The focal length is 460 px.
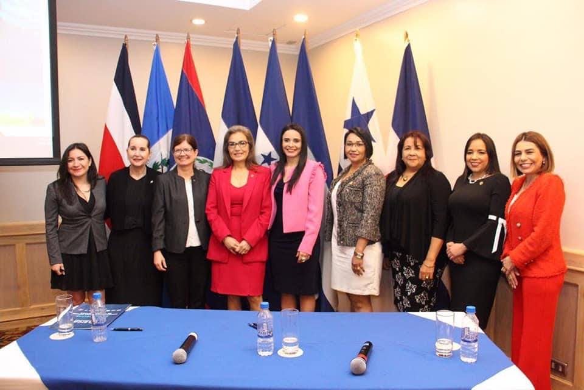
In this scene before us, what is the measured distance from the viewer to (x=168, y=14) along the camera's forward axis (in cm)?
379

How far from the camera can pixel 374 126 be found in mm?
3383

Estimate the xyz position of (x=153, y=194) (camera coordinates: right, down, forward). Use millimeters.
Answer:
(-883, -6, 2955)

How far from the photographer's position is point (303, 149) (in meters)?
2.99

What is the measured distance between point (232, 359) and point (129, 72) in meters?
2.75

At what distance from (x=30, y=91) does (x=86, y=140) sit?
1515mm

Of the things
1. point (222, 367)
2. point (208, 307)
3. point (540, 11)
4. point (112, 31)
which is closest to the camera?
point (222, 367)

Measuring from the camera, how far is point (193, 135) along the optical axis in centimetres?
350

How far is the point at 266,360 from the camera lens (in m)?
1.51

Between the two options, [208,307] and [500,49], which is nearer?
[500,49]

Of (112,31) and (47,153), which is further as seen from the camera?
(112,31)

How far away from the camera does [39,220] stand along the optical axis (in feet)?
12.9

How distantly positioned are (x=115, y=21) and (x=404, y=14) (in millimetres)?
2405

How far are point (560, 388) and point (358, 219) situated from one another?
1.44 meters

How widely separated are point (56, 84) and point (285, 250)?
5.59 feet

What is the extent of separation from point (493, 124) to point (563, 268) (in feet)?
3.33

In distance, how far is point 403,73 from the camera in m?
3.29

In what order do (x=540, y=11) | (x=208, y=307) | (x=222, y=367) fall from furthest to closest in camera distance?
(x=208, y=307) → (x=540, y=11) → (x=222, y=367)

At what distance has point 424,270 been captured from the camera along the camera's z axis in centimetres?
269

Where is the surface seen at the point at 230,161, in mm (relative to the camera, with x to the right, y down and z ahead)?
(-408, -219, 3062)

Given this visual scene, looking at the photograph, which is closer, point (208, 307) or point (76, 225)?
point (76, 225)

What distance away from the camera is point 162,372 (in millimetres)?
1437

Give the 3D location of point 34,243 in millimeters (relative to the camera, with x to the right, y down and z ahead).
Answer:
(-2169, 408, 3910)
